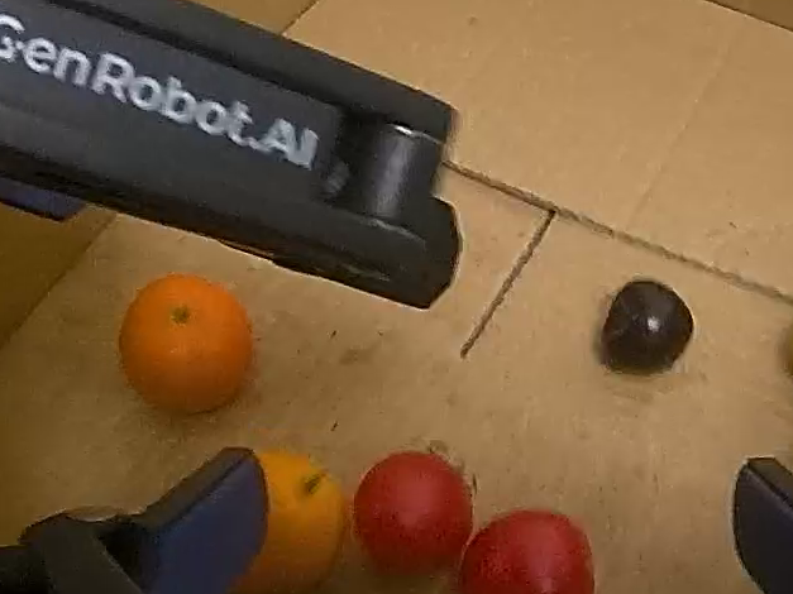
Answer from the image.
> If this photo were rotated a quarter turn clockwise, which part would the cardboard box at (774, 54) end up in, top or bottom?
bottom
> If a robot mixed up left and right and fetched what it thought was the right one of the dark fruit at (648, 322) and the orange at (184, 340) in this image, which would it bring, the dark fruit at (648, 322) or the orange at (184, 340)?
the orange
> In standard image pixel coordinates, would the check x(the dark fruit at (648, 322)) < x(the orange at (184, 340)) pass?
no
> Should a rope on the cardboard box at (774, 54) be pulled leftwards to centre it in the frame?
yes
